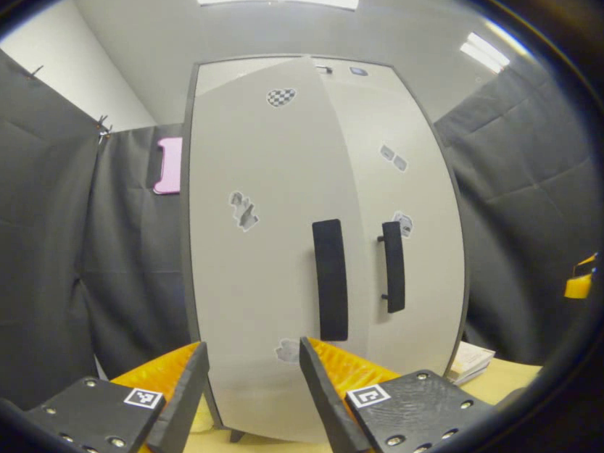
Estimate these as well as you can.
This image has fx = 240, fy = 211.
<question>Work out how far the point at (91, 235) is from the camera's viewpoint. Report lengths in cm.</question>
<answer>54.5 centimetres</answer>
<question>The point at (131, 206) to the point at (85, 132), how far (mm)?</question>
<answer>480 millimetres</answer>
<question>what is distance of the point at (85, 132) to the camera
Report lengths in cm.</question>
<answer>55.1 centimetres</answer>
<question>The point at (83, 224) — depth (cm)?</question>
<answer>53.7 centimetres</answer>
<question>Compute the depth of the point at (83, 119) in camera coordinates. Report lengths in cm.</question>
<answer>52.9 centimetres</answer>
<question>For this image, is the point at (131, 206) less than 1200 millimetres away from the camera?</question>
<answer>yep</answer>
